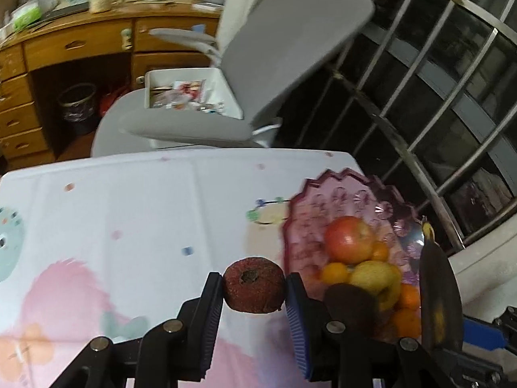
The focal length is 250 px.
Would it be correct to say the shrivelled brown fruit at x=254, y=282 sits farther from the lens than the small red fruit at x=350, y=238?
no
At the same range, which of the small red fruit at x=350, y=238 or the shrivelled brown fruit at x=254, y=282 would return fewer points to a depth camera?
the shrivelled brown fruit
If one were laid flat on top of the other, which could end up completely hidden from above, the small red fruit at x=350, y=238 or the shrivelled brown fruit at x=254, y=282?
the shrivelled brown fruit
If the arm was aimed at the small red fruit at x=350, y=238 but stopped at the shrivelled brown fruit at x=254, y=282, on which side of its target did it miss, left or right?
left
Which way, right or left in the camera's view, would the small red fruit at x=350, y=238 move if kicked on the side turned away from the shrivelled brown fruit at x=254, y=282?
left
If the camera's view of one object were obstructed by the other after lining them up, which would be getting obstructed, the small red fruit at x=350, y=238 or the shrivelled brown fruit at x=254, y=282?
the small red fruit
